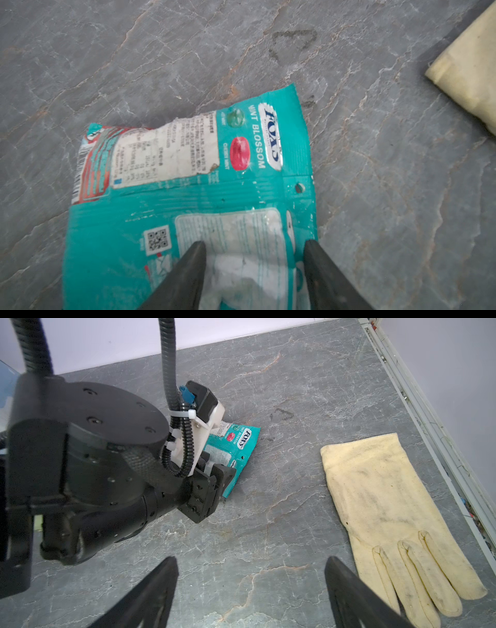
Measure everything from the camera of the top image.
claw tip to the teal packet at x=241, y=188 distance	3.5 cm.
